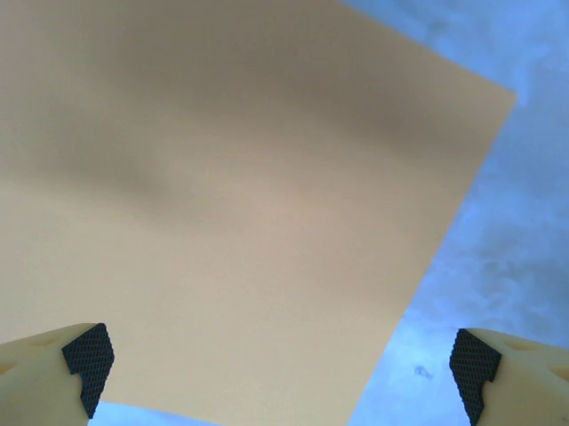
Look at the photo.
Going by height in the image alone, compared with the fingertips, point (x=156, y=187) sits higher.
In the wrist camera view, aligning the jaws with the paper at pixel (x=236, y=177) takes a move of 18 millimeters left and 24 millimeters up.
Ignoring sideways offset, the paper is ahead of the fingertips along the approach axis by 64 millimeters.
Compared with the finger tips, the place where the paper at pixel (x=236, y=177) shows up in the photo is higher.
